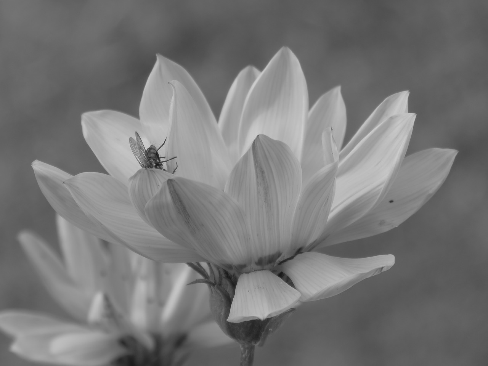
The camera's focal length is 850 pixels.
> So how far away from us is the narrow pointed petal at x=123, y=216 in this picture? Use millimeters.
136 millimeters
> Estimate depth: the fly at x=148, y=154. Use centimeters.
14.9 centimeters
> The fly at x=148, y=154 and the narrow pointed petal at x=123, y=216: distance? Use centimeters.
1.7 centimeters
